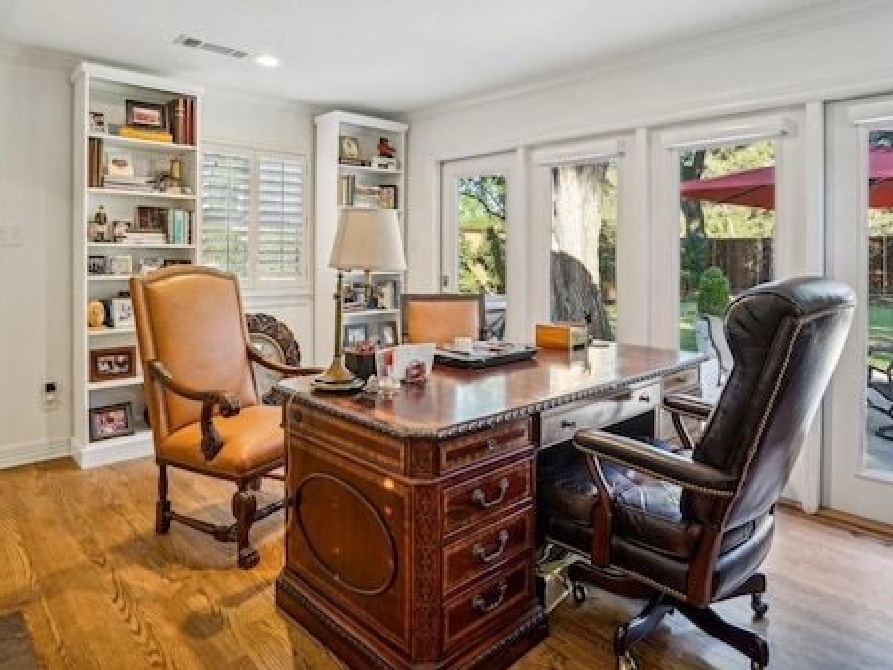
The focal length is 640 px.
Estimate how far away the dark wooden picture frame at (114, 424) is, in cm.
380.9
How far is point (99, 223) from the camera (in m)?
3.848
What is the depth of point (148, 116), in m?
3.980
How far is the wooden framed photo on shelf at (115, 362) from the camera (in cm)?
386.7
